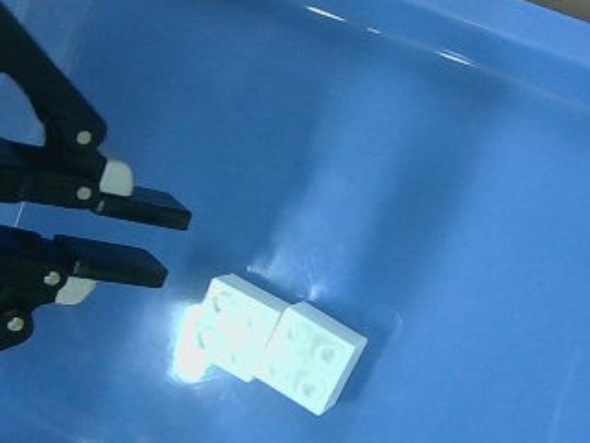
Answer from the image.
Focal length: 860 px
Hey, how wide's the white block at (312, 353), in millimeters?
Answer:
33 mm
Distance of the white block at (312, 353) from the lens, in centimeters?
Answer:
33.3 cm
